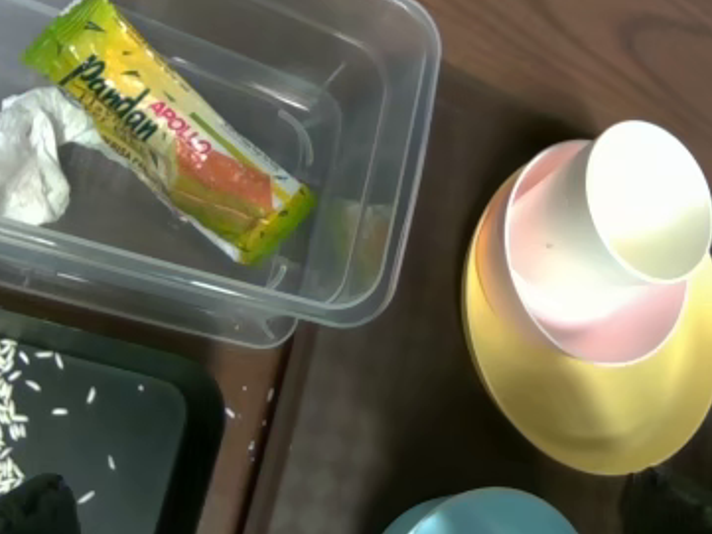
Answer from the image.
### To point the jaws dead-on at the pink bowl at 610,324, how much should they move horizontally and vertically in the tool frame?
Aligning the claw with the pink bowl at 610,324 in the gripper's frame takes 147 millimetres to the right and 107 millimetres down.

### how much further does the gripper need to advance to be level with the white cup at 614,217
Close to 207 millimetres.

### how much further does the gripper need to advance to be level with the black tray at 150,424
Close to 159 millimetres.

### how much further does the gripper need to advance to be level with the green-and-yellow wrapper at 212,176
Close to 218 millimetres.

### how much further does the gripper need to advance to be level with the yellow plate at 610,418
Close to 228 millimetres.

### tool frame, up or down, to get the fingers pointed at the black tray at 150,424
For pointing at the black tray at 150,424, the required vertical shift in the gripper's frame is down.

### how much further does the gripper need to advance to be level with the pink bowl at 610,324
Close to 239 millimetres.

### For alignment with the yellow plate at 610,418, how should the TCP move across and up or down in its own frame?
Shift 154 millimetres to the right and 165 millimetres down.

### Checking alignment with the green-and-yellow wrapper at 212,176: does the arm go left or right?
Left, judging by the image.

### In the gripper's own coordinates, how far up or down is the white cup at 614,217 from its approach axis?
The gripper's vertical error to the white cup at 614,217, expressed in its own frame, is 32 millimetres down.

